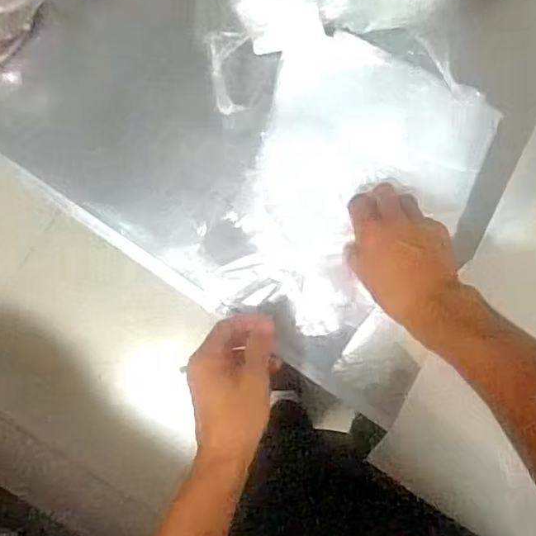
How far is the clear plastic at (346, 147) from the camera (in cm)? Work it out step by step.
Edges: (417, 66), (306, 335)
True size ≈ 29.5 cm
Size in the image = √((417 − 306)² + (335 − 66)²) = 291 px
Focal length ≈ 560 px
Depth = focal length × true size / size in the image = 560 × 29.5 / 291 = 56.8 cm
